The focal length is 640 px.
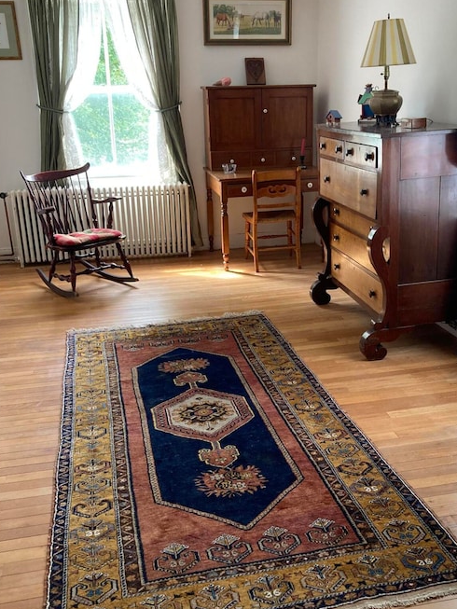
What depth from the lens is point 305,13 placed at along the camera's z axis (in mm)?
5855

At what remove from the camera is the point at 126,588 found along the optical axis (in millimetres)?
1987

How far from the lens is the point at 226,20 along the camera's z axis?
224 inches

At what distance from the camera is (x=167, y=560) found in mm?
2097

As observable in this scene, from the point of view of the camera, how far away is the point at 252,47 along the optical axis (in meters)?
5.82

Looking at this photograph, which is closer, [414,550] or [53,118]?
[414,550]

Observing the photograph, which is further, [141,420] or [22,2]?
[22,2]

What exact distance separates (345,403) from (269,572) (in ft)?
4.07

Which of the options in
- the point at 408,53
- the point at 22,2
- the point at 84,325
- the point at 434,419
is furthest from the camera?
the point at 22,2

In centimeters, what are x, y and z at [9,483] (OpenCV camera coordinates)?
(-87, 71, 258)

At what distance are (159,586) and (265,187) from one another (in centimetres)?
368

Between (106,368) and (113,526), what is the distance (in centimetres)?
141

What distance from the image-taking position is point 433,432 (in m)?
2.82

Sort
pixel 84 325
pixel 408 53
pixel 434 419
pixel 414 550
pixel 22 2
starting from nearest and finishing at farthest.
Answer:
pixel 414 550 < pixel 434 419 < pixel 408 53 < pixel 84 325 < pixel 22 2

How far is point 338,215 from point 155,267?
6.90ft

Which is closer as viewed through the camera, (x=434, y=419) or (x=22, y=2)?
(x=434, y=419)

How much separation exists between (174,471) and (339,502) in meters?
0.68

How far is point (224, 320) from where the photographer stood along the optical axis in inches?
168

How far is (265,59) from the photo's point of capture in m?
5.88

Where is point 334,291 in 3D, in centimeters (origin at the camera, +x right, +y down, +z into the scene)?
(81, -10, 488)

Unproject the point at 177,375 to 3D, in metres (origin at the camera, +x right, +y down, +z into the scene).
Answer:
(-0.28, 0.39, 3.49)

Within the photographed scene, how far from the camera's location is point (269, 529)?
2.22m

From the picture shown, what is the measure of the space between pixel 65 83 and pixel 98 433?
12.1ft
